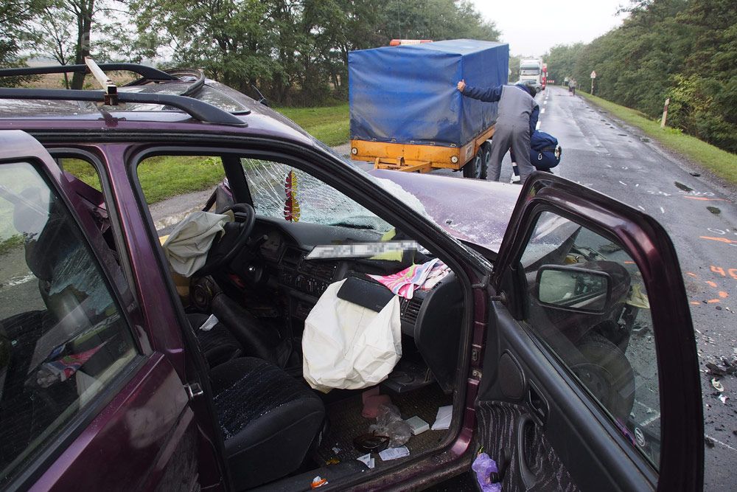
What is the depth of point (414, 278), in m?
2.316
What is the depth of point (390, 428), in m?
2.449
